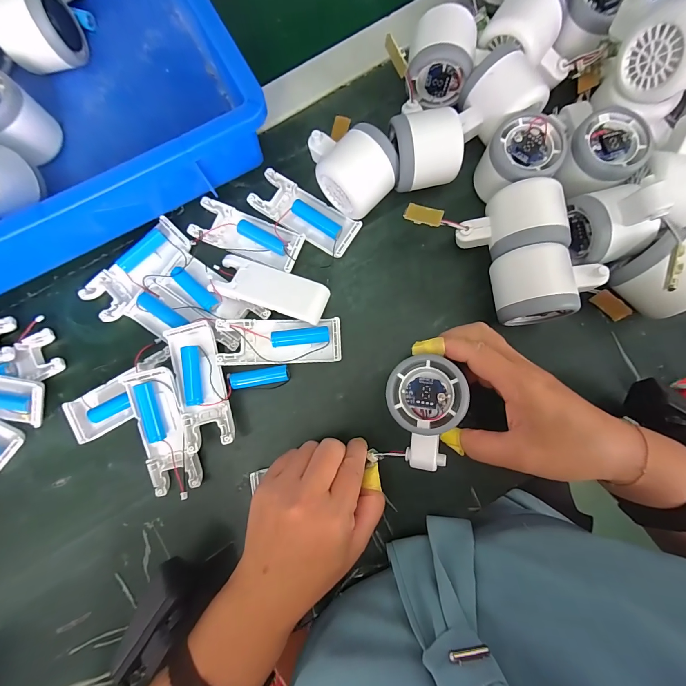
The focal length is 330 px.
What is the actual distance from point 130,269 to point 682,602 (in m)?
0.47

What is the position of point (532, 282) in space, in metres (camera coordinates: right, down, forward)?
(0.149, -0.047, 0.254)

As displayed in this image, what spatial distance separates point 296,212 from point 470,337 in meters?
0.19

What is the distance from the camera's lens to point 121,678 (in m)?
0.22

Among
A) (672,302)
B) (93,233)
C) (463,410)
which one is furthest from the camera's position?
(93,233)

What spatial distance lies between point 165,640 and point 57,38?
49.9 centimetres

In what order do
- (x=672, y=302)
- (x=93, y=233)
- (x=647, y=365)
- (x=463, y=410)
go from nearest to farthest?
(x=463, y=410) → (x=672, y=302) → (x=647, y=365) → (x=93, y=233)

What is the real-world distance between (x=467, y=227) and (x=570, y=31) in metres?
0.20

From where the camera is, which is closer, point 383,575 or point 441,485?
point 383,575

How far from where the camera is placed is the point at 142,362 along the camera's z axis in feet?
0.97

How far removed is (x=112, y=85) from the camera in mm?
334

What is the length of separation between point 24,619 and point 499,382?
439 millimetres

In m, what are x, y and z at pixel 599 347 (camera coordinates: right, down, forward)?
(0.231, 0.004, 0.289)

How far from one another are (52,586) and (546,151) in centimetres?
55.6

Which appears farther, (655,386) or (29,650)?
(29,650)

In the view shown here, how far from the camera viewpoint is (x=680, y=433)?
0.23m

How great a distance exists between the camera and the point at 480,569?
0.23 meters

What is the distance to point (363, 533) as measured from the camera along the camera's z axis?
0.24 metres

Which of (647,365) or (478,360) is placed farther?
(647,365)

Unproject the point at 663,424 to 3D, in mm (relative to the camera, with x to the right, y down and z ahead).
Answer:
(236, 60, 236)

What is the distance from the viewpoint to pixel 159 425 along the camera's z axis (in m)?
0.28

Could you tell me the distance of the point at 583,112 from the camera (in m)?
0.28

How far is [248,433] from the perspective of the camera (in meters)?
0.30
